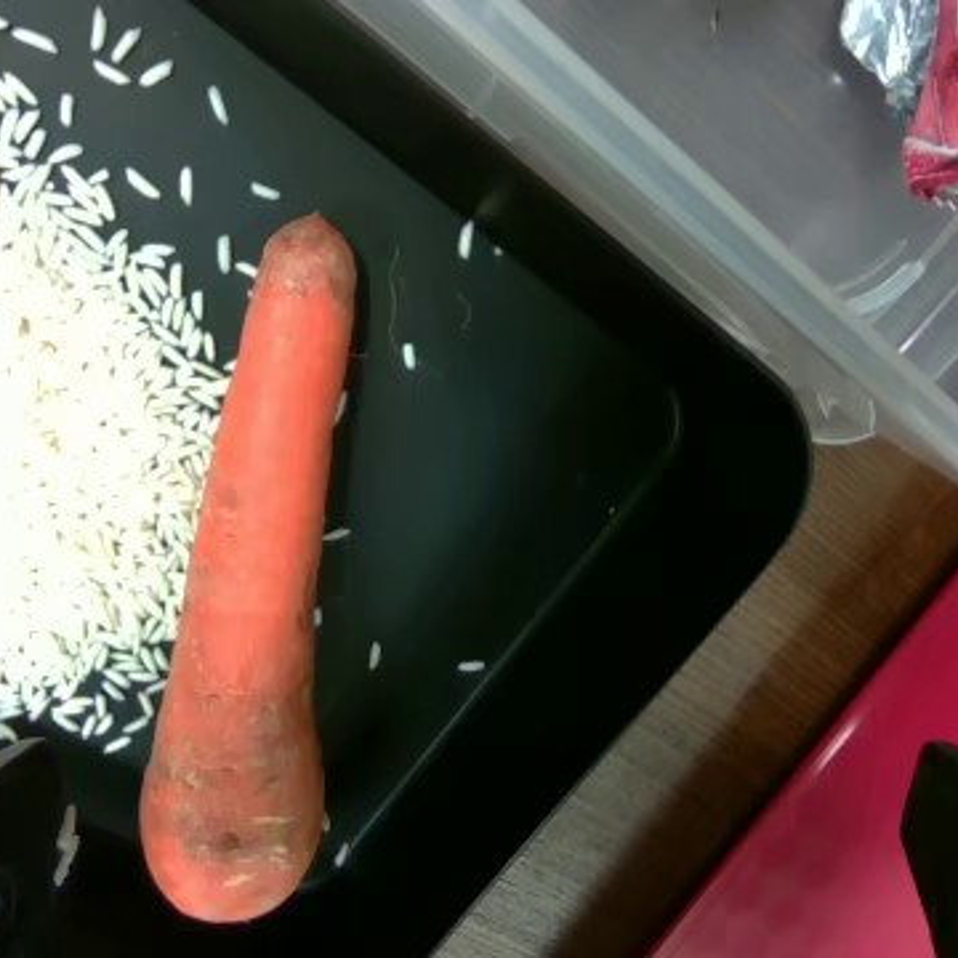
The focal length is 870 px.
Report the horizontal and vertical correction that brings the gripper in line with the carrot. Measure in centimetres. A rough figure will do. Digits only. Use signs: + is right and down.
[-5, 6]
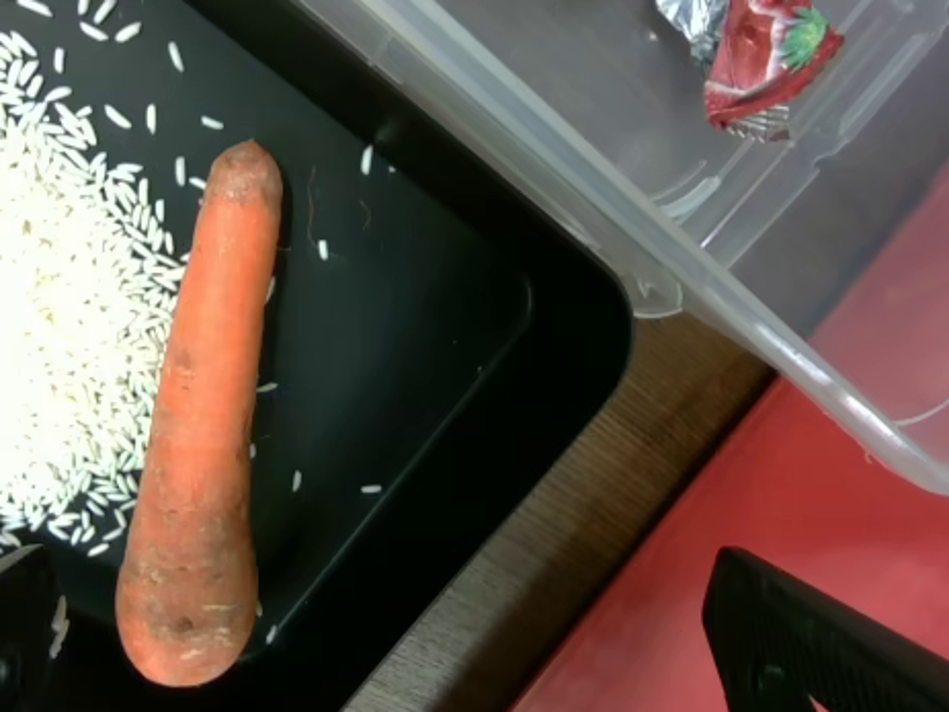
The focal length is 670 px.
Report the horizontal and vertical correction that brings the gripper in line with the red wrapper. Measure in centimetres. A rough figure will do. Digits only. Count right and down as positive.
[9, -7]
